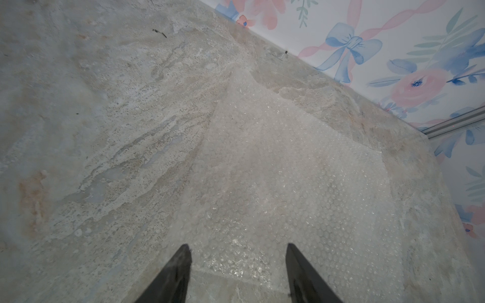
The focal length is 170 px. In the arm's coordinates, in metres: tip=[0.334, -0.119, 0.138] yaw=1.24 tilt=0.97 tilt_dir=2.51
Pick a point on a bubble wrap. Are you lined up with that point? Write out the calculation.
Bubble wrap: at (276, 170)
Where the gripper would land if lowered vertically: (196, 245)
Gap right in the image: about 0.120 m
Gap up in the image: about 0.103 m
Image right, in the arm's axes = (cos(yaw), sin(yaw)) = (cos(1.24), sin(1.24)) = (0.325, 0.946)
Image up, in the arm's axes = (-sin(yaw), cos(yaw)) = (-0.946, 0.325)
Move = gap right * image right + gap up * image up = 0.120 * (0.325, 0.946) + 0.103 * (-0.946, 0.325) = (-0.058, 0.147) m
New position = tip + move = (0.334, -0.119) + (-0.058, 0.147) = (0.276, 0.028) m
Distance to move = sqrt((-0.058)^2 + 0.147^2) = 0.158 m
Lined up (within 0.02 m)? 0.158 >= 0.02, so no
